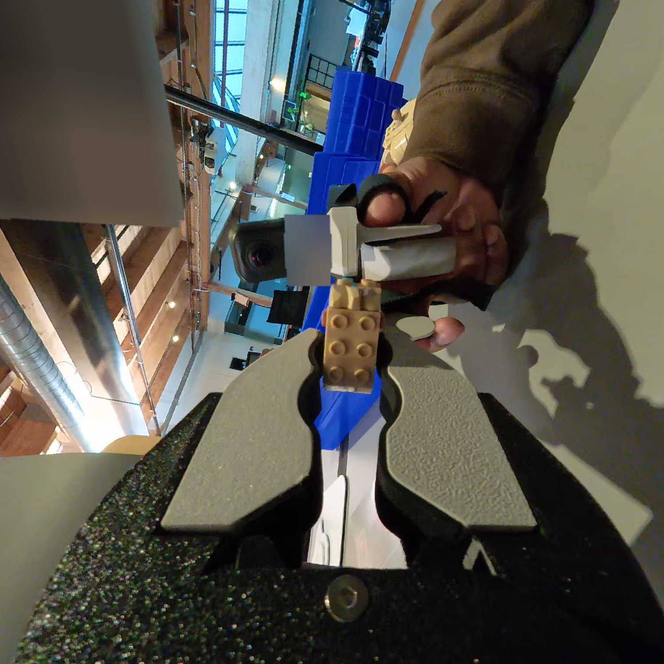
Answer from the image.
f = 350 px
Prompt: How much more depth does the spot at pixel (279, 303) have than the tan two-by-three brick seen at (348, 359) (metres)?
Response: 3.416 m farther.

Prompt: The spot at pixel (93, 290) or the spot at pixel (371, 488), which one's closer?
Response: Should be the spot at pixel (371, 488).

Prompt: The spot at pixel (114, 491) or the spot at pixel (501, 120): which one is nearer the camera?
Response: It looks like the spot at pixel (114, 491) is nearer.

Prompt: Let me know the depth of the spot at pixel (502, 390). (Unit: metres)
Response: Close to 0.220 m.

